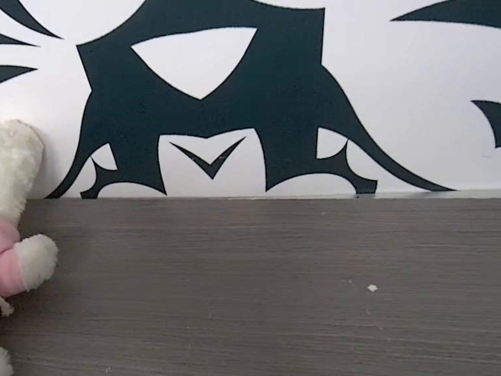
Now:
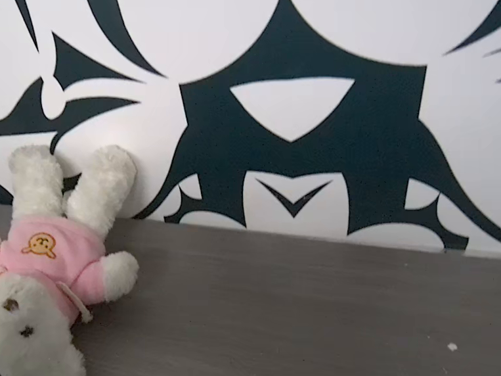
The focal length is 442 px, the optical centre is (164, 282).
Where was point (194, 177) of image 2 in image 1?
[106, 147]
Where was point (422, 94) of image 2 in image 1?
[323, 38]
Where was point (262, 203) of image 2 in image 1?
[179, 167]
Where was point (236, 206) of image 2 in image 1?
[152, 173]
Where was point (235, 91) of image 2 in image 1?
[137, 48]
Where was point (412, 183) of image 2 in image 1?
[321, 132]
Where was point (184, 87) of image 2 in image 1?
[82, 48]
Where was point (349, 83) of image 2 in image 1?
[252, 32]
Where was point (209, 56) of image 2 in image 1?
[104, 11]
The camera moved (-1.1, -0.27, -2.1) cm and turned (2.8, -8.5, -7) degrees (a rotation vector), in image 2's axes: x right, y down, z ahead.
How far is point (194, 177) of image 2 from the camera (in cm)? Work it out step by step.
Match in image 1: (106, 147)
Lens distortion: small, but non-square pixels can throw off triangulation
Depth ≈ 55.1 cm
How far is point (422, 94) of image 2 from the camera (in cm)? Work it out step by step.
Match in image 1: (323, 38)
Lens distortion: small, but non-square pixels can throw off triangulation
Depth ≈ 38.2 cm
